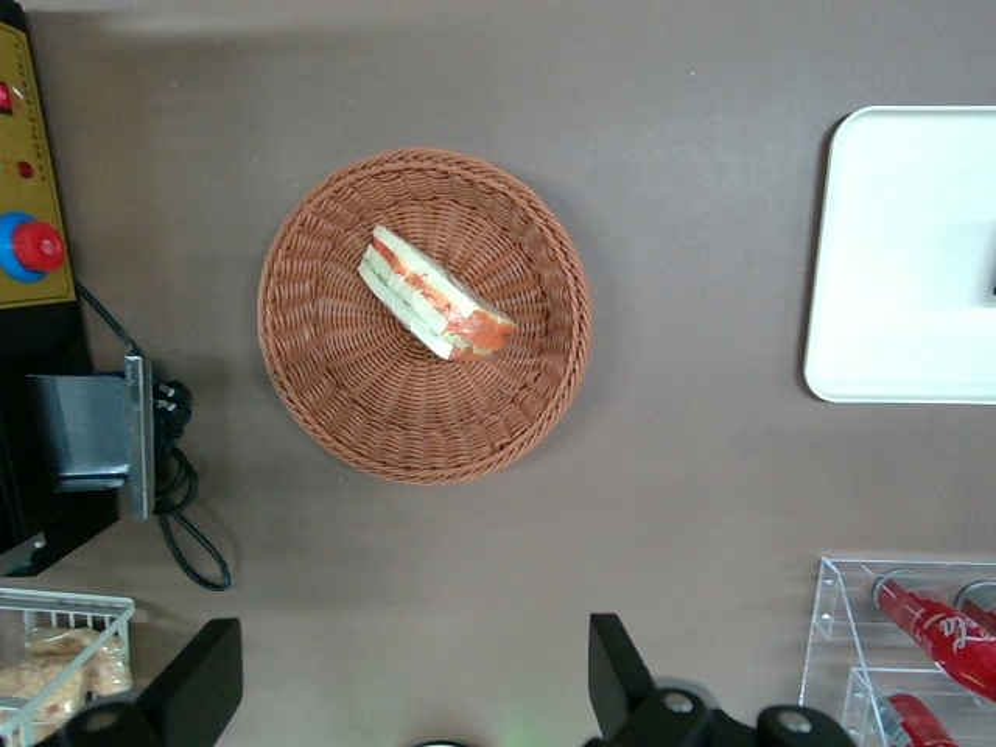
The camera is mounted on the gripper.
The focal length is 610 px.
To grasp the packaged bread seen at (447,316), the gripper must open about 5.4 centimetres.
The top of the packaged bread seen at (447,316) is 12.7 centimetres above the table.
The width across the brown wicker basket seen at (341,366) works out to 29.1 centimetres.
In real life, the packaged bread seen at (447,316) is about 14.1 centimetres long.
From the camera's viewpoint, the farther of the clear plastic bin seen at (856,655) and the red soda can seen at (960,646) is the clear plastic bin.
